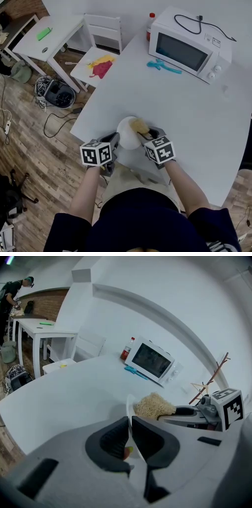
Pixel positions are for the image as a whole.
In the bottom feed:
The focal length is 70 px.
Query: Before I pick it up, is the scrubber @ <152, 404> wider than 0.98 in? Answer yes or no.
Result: yes
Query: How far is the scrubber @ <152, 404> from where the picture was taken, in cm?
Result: 16.3
